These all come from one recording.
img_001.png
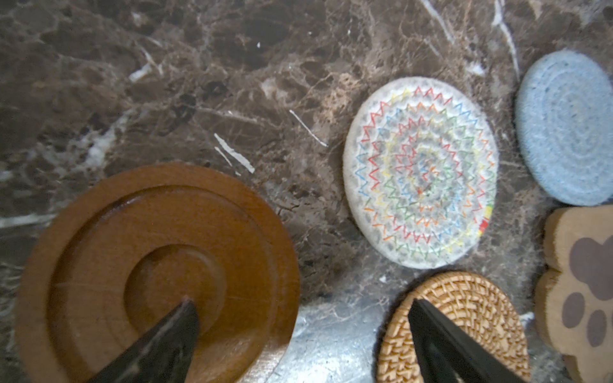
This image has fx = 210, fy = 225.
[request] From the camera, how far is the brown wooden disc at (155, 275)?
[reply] 94 mm
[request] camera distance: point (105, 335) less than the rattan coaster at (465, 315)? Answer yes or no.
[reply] yes
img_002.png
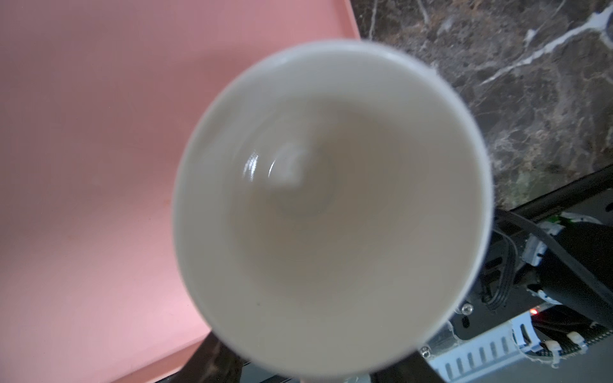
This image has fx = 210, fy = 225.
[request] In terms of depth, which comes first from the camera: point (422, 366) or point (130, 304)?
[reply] point (422, 366)
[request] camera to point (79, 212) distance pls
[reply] 142 mm
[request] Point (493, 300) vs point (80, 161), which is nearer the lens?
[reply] point (80, 161)
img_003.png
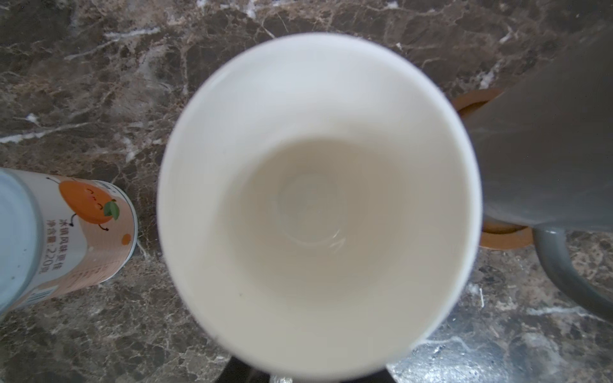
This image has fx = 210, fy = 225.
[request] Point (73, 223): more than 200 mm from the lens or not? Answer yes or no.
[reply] no
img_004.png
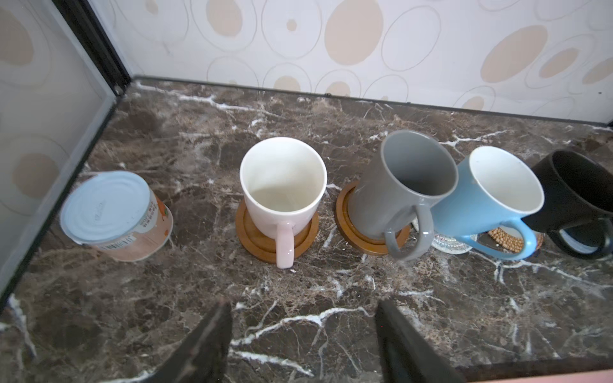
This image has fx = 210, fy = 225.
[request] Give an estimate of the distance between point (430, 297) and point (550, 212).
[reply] 182 mm
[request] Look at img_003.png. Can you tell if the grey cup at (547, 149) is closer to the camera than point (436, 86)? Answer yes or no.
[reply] yes
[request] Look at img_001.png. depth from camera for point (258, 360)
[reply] 100 mm
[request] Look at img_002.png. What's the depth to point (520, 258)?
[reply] 173 mm
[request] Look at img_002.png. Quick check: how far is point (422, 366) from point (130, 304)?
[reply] 187 mm
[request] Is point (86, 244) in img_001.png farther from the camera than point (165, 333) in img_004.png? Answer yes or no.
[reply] no
